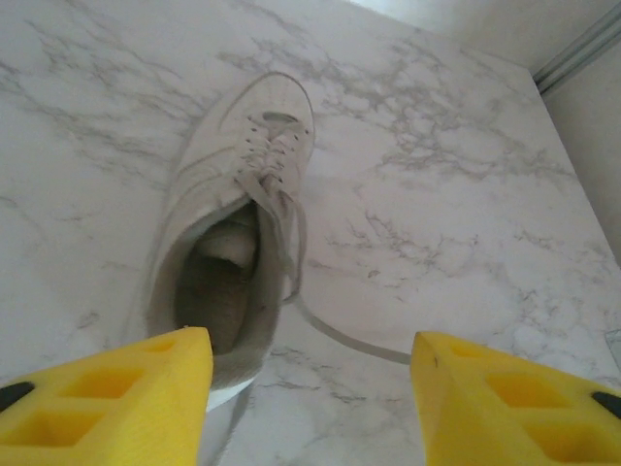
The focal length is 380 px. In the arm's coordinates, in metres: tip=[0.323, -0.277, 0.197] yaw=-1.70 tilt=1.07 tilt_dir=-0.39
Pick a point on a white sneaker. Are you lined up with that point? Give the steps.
White sneaker: pixel (223, 262)
Where the gripper would land if it went straight down: (234, 381)
Offset right in the image: about -0.001 m
Offset up in the image: about 0.075 m
Image right, in the arm's axes = (cos(yaw), sin(yaw)) = (cos(-1.70), sin(-1.70)) = (-0.129, -0.992)
Image up, in the arm's axes = (-sin(yaw), cos(yaw)) = (0.992, -0.129)
Move = offset right * image right + offset up * image up = -0.001 * (-0.129, -0.992) + 0.075 * (0.992, -0.129) = (0.075, -0.009) m
Goal = tip + move = (0.323, -0.277) + (0.075, -0.009) = (0.398, -0.286) m
Length of the move = sqrt(0.075^2 + (-0.009)^2) = 0.076 m
Lined up (within 0.02 m)? 0.076 >= 0.02, so no
